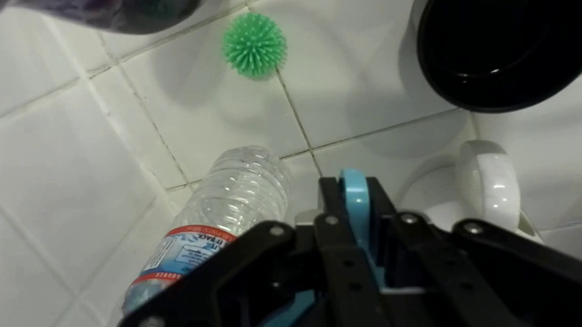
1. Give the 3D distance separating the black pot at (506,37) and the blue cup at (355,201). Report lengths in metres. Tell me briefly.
Best guess: 0.146 metres.
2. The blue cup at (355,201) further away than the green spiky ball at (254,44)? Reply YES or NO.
NO
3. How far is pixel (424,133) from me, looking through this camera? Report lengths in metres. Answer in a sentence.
I'd estimate 0.270 metres.
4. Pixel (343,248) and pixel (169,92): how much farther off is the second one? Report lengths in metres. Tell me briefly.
0.184 metres farther.
